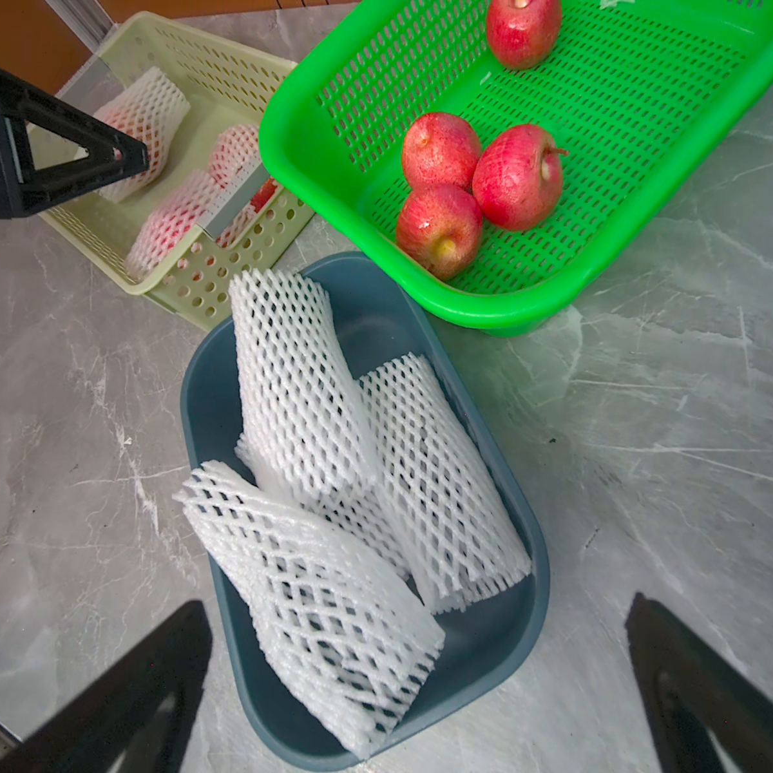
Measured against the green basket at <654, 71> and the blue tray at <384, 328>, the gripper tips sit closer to the blue tray.
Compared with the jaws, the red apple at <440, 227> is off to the right.
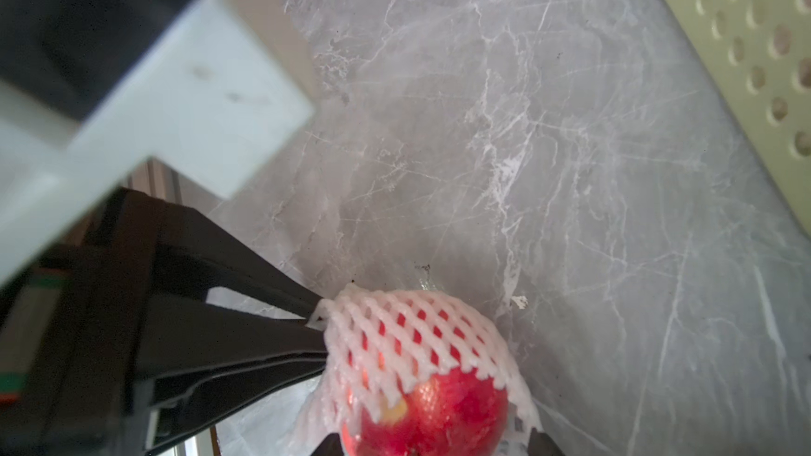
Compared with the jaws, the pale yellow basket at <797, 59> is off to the right.
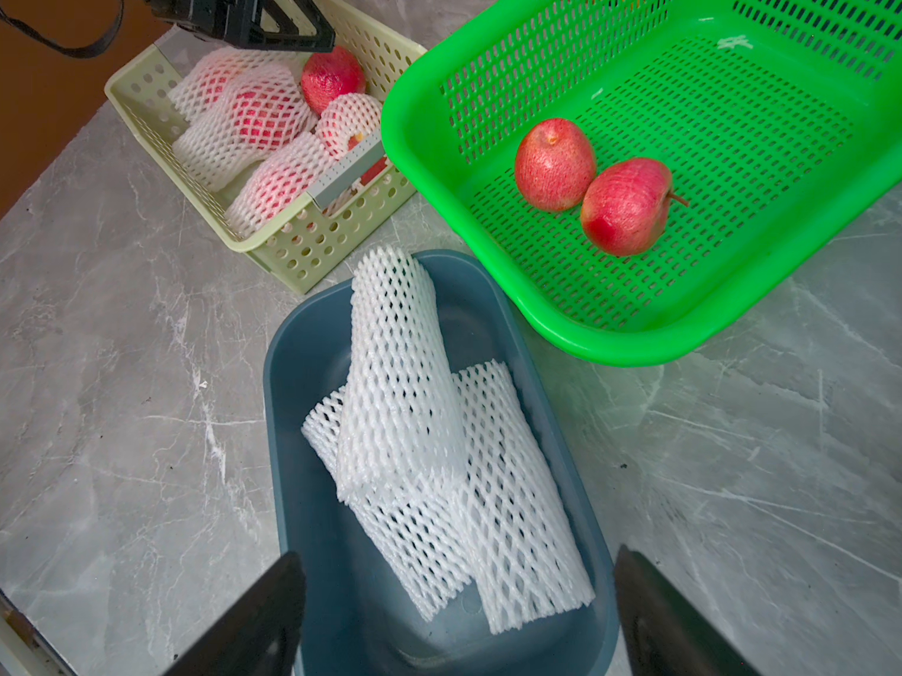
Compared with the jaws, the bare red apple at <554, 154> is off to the right.
